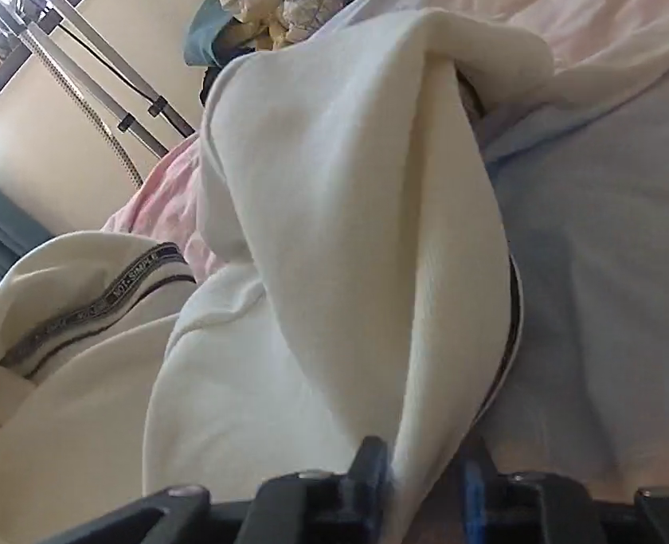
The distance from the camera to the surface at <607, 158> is 25.8 centimetres.
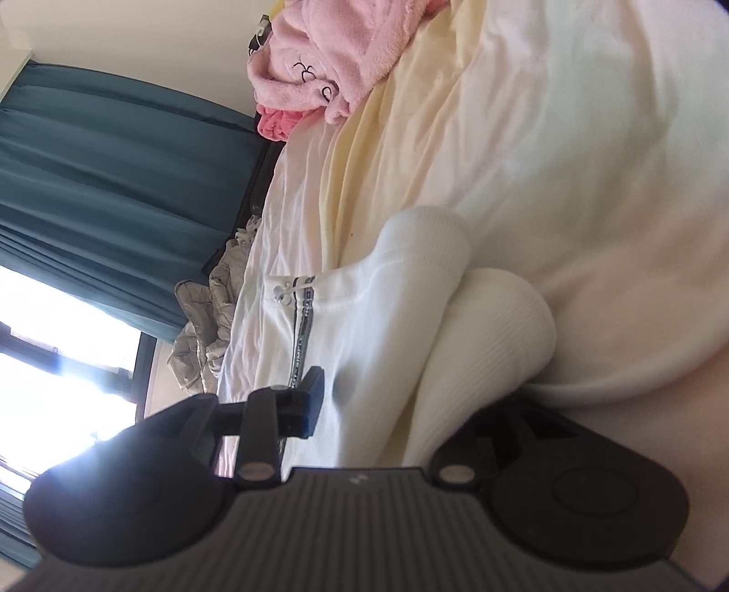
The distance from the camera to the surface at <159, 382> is 146.7 centimetres.
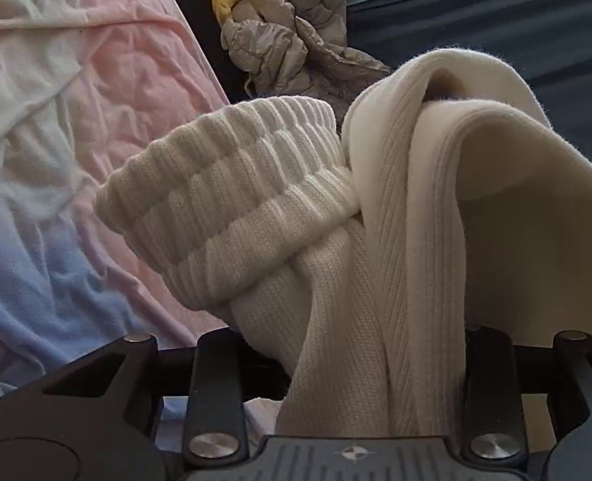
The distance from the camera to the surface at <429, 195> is 8.5 centimetres.
